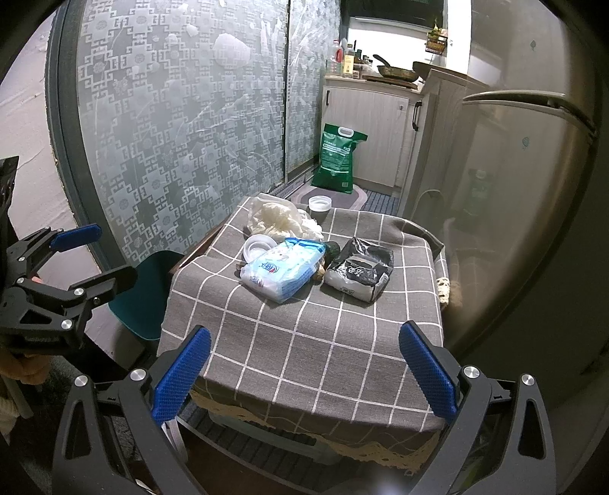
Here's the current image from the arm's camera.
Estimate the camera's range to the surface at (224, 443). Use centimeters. Estimated at 40.9 cm.
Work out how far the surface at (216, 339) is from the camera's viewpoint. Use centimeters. The depth is 18.9 cm.
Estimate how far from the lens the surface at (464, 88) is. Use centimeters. 32.2 cm.
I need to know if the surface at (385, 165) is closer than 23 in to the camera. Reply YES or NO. NO
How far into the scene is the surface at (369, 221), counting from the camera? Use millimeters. It's about 296 mm away.
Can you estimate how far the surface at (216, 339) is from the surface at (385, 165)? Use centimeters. Best guess: 144.5 cm.
